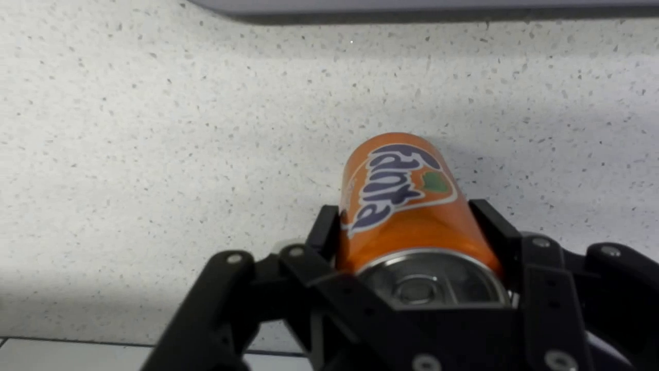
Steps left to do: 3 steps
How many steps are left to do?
There are 3 steps left to do.
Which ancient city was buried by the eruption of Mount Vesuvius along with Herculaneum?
Pompeii
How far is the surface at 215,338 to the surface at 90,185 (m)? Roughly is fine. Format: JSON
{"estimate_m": 0.21}
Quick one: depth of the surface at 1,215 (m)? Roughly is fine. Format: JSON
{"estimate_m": 0.27}
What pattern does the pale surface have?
It is off-white with small dark specks scattered over it.
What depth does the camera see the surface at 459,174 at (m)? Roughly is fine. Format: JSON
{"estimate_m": 0.23}
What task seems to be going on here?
Gripping a can to move it
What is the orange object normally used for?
Holding a soft drink
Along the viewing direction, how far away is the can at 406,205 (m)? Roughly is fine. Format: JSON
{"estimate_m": 0.14}
